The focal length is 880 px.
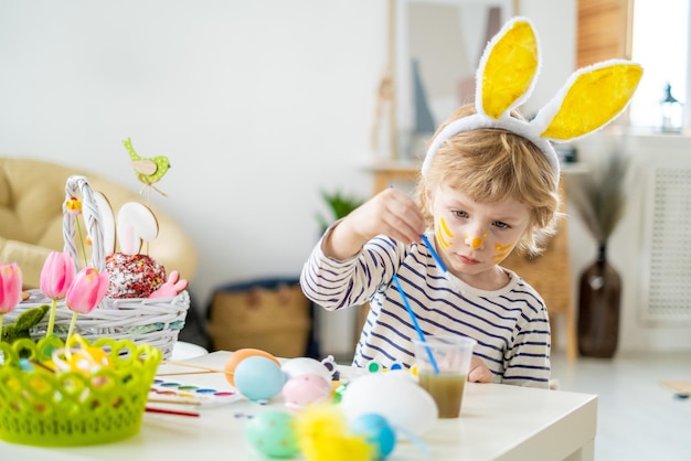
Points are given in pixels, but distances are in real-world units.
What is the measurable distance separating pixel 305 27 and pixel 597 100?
290cm

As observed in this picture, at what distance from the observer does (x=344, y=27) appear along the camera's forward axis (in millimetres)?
4086

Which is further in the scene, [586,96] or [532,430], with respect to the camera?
[586,96]

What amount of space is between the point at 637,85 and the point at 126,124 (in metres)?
2.88

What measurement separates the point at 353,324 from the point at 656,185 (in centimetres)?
173

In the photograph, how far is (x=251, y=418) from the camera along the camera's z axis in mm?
923

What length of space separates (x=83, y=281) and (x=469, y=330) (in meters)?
0.67

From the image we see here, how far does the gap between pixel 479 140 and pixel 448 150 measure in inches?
2.2

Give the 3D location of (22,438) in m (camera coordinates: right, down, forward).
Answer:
(-0.30, 0.20, 0.83)

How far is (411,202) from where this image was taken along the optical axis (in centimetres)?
114

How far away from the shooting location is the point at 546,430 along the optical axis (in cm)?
94

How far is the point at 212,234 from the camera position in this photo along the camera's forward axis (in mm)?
3961

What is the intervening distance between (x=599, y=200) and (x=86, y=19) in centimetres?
250

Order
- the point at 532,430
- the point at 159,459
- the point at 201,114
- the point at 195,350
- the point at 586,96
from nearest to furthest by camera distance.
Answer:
the point at 159,459, the point at 532,430, the point at 586,96, the point at 195,350, the point at 201,114

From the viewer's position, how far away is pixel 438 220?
141cm

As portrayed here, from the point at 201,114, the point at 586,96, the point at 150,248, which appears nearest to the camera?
the point at 586,96

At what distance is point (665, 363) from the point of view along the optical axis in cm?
423

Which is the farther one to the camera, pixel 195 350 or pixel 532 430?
pixel 195 350

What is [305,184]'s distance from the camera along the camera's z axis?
4.08 m

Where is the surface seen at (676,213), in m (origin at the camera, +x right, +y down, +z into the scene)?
(1.70, -0.09, 4.52)

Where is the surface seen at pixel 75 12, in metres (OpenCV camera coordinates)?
(-1.14, -0.92, 3.71)

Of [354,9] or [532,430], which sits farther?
[354,9]

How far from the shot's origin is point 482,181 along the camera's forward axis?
53.0 inches
